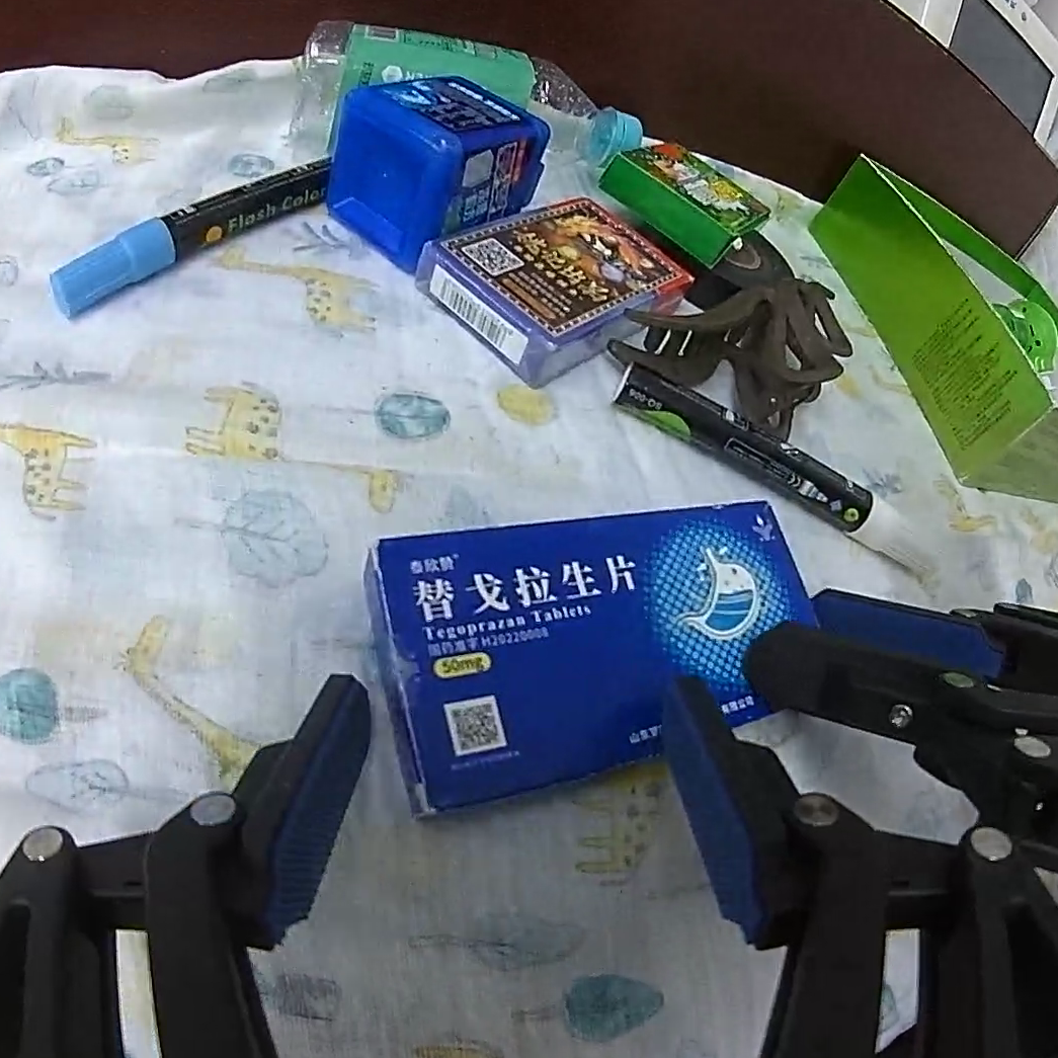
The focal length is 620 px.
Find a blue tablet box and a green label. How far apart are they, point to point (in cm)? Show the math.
Blue tablet box: pixel (532, 648), depth ≈ 11.8 cm
Green label: pixel (374, 54), depth ≈ 17.4 cm
Difference across the image ≈ 20.6 cm
Depth difference = 17.4 - 11.8 = 5.6 cm
Straight-line distance = √(difference across the image² + depth difference²) = √(20.6² + 5.6²) = 21.3 cm
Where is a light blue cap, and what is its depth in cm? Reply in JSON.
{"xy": [138, 250], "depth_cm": 14.5}
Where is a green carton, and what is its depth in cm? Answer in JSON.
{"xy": [925, 277], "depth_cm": 25.6}
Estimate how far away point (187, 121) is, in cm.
19.2
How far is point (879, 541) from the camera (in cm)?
18.5
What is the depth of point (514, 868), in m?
0.11
